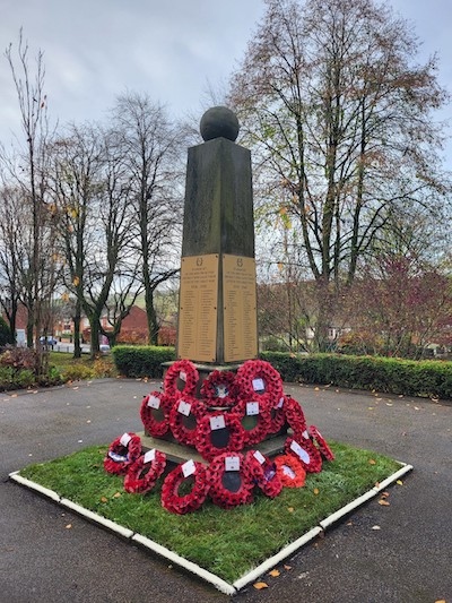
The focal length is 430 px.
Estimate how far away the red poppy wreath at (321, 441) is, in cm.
425.4
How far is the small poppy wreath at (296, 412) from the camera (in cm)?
410.5
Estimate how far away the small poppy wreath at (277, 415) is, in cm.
408.6
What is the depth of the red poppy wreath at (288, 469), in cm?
371.4
